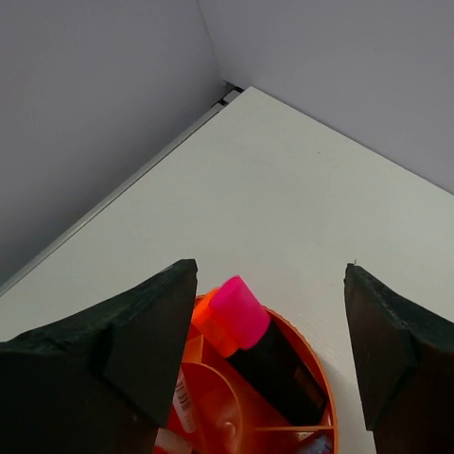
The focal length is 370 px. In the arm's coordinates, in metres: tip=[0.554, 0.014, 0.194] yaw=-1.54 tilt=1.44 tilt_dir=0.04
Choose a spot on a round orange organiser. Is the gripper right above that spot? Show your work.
Round orange organiser: at (235, 421)
Going straight down, the gripper lands at: (282, 328)
Error right in the picture ~ -0.023 m
Error up in the picture ~ -0.048 m
Picture right, in the arm's axes = (cos(yaw), sin(yaw)) = (cos(-1.54), sin(-1.54)) = (0.031, -1.000)
Picture up, in the arm's axes = (-sin(yaw), cos(yaw)) = (1.000, 0.031)
Move = error right * picture right + error up * picture up = -0.023 * (0.031, -1.000) + (-0.048) * (1.000, 0.031) = (-0.049, 0.022) m
Target = tip + move = (0.554, 0.014) + (-0.049, 0.022) = (0.505, 0.036) m
Distance to move = sqrt((-0.049)**2 + 0.022**2) = 0.054 m
Lined up (within 0.02 m)? 0.054 >= 0.02, so no
